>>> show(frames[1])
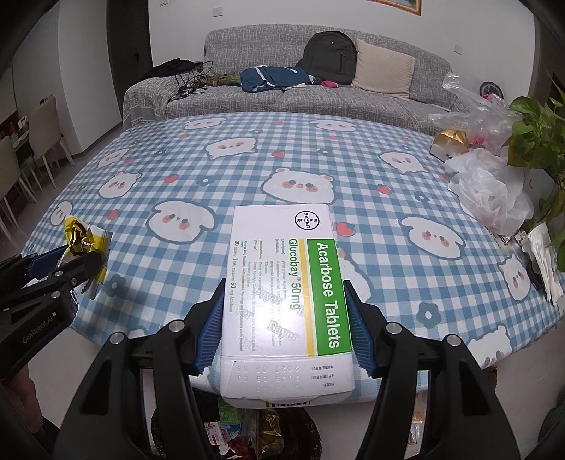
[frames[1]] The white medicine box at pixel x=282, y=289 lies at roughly 10.4 cm from the camera.
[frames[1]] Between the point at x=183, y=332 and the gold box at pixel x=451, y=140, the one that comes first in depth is the point at x=183, y=332.
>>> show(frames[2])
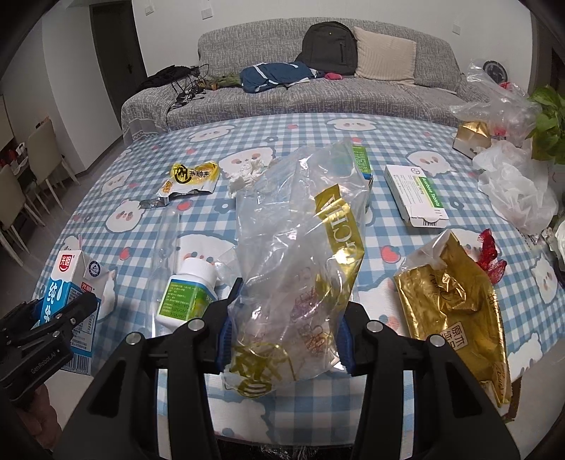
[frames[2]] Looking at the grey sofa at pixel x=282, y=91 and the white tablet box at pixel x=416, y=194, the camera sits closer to the white tablet box.
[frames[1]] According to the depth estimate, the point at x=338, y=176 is 32.8 cm from the camera.
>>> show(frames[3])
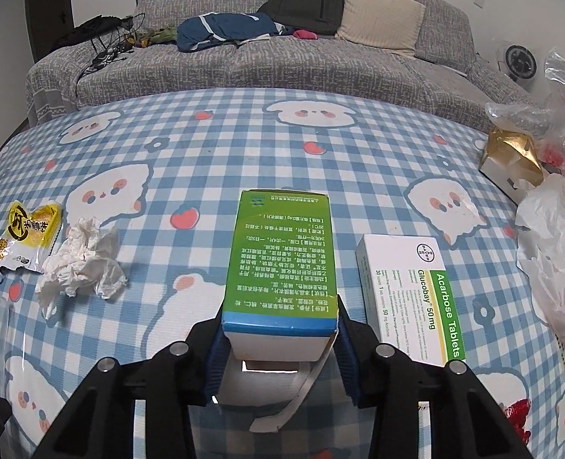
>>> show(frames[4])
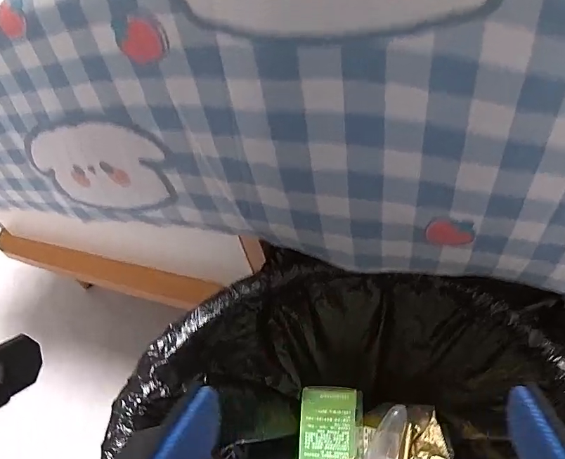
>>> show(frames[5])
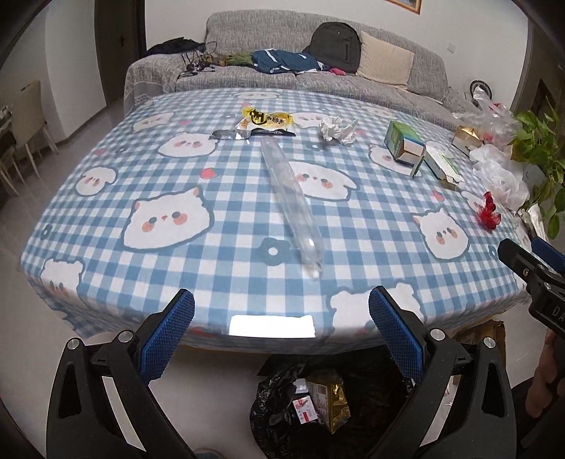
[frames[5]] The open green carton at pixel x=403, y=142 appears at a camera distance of 29.1 cm.
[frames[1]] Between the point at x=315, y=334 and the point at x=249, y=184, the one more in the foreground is the point at x=315, y=334.
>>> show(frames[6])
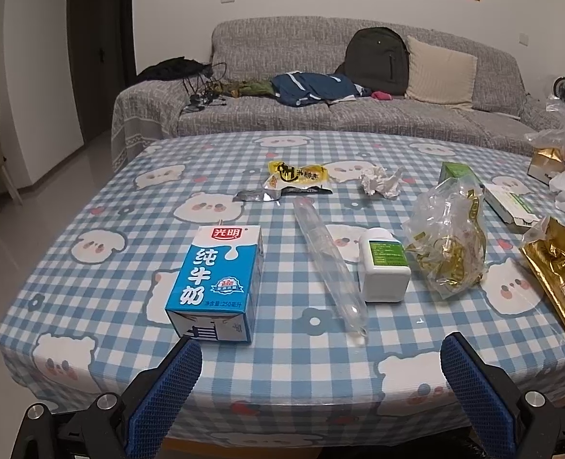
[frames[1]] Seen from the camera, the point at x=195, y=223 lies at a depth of 25.4 cm.
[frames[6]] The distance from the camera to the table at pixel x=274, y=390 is 19.5 cm.
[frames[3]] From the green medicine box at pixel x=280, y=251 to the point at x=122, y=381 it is 8.3 cm.
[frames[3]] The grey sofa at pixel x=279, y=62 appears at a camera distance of 63.2 cm.
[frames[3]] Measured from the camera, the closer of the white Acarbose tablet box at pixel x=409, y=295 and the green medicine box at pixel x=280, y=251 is the green medicine box.
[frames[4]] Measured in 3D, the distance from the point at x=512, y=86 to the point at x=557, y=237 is 8.4 cm.
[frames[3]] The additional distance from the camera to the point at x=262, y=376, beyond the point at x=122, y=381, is 6.7 cm.
